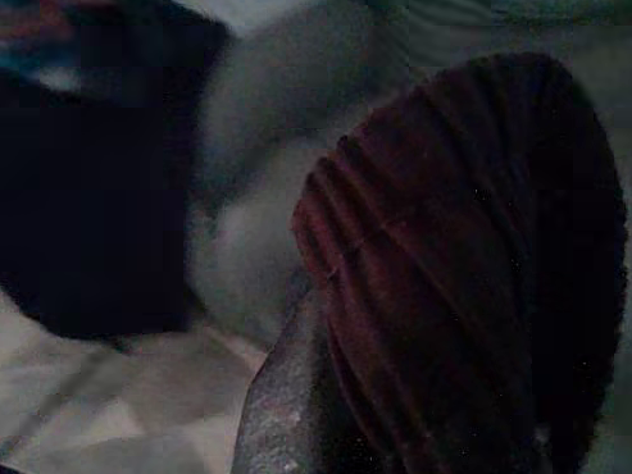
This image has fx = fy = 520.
Point (96,95) is more remote from the camera than point (485,155) by 37.5 cm.
Looking through the camera, point (130,92) is about 44.2 cm away.
Checking point (223,256) against point (31,449), the farther from the camera turns out to be point (31,449).
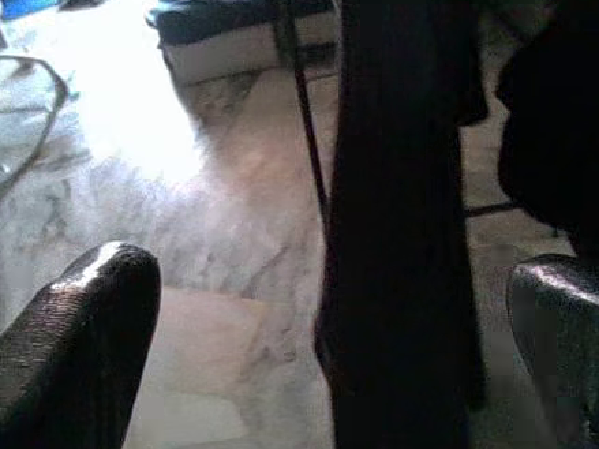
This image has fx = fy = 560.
Point (107,194) is more remote from the camera than point (57,354) by 113.7 cm.
Looking through the camera, point (292,195) is about 110.6 cm away.
Checking point (51,347) against point (41,266), the farther from the camera turns out to be point (41,266).
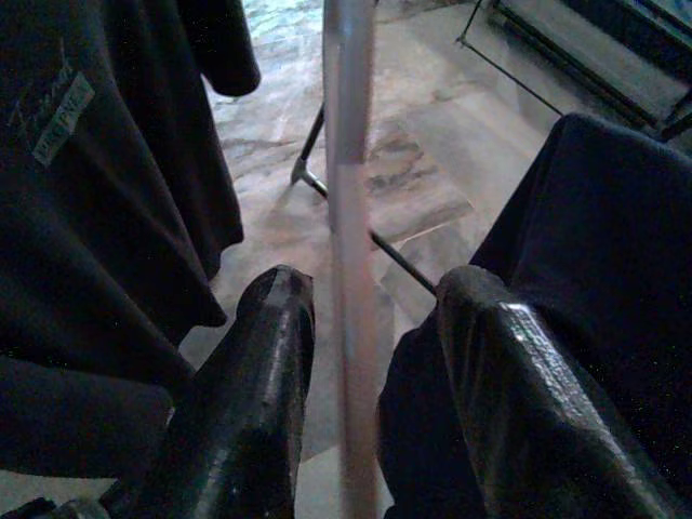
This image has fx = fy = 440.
Looking through the camera, point (677,118) is about 91.6 cm away.
Checking point (32,83) against point (214,358), the farther from the camera turns out to be point (32,83).
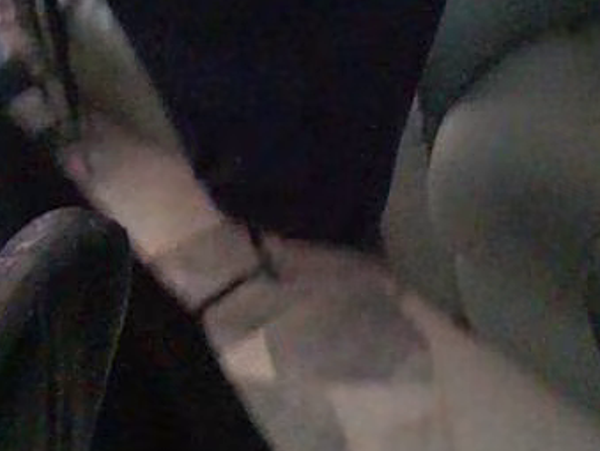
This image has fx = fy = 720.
Looking through the camera, point (310,298) is about 107.7 cm away.
Checking point (96,335) against point (184,126), the farther from the camera turns out to be point (184,126).
